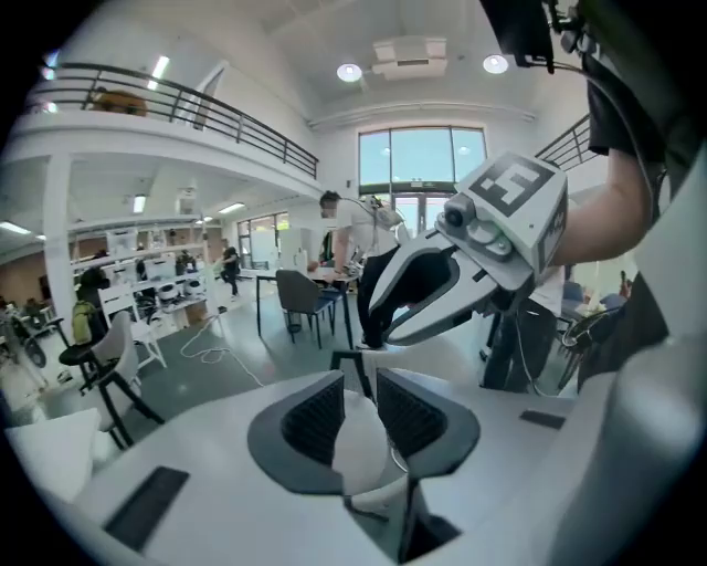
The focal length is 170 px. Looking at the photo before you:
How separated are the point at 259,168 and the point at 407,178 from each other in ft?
9.770

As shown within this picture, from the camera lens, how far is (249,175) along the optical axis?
2.213m

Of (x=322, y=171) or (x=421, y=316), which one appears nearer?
(x=421, y=316)

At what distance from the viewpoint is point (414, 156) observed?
9.692 ft

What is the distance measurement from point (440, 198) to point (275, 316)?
3.886m

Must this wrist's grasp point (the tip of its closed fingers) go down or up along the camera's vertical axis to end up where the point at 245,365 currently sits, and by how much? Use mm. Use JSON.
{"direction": "down", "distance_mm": 692}

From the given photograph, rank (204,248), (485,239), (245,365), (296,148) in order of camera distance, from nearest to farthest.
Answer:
1. (485,239)
2. (245,365)
3. (204,248)
4. (296,148)

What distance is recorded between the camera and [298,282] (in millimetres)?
1343

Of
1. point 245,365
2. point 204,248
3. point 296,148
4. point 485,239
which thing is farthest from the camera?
point 296,148

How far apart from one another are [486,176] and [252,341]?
2.155m

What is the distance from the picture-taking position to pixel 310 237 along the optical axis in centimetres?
445.8

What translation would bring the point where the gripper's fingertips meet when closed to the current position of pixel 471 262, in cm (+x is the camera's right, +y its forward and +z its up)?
(8.7, 0.6, 7.2)

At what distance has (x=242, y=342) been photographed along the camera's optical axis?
1.644 metres

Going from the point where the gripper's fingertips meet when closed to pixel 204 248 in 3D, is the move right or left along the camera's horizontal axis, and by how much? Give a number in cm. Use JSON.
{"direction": "left", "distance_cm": 217.7}

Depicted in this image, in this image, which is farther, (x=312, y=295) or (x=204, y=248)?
(x=204, y=248)

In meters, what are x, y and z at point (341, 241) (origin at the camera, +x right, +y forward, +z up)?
(-0.098, 1.377, 0.373)

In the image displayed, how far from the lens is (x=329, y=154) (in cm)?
357.2

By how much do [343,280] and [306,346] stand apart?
2.753 feet

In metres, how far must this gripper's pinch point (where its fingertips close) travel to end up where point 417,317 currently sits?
0.050

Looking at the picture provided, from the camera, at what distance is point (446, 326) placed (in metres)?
0.114

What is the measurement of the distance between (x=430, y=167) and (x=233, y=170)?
372.5 centimetres

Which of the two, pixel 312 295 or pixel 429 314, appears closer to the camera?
pixel 429 314

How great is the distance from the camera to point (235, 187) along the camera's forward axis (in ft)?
9.016

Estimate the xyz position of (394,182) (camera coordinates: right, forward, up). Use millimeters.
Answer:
(930, 3294, 2294)

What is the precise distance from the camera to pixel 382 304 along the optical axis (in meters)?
0.152

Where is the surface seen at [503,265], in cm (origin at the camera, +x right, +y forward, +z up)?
(11.0, 9.6, 1.4)

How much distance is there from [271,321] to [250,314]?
51.6 centimetres
